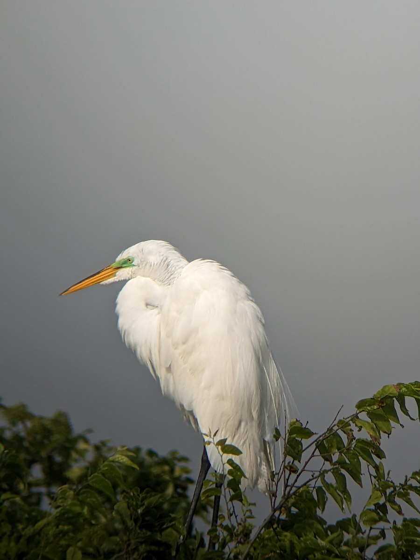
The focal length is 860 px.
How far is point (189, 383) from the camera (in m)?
1.963
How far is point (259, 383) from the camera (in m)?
1.932
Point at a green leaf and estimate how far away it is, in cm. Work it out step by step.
Pixel: (332, 493)
Edge pixels: (321, 475), (344, 511)
Span in the image = √((344 − 321)² + (511 − 475)²) = 43 px
True span ≈ 7.0 cm
Depth = focal length × true span / span in the image = 860 × 7.0 / 43 = 140.0 cm
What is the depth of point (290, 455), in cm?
144.2
